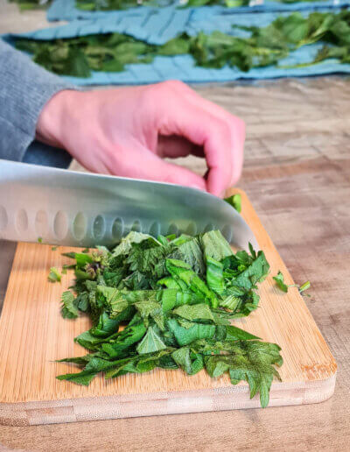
[request] Give me the longest visible dimension of the leafy green pile seen at (170, 310).
[reply] 14.8cm
[request] What depth does the camera see the green leaf seen at (191, 332) at?
[reply] 51.1cm
[request] From the camera, how far is the leafy green pile seen at (170, 310)?
[reply] 52.5cm
[request] Measure the straight-line distance from the green leaf seen at (191, 332) to the leafy green pile seen at (170, 310).
[reply] 2.3cm
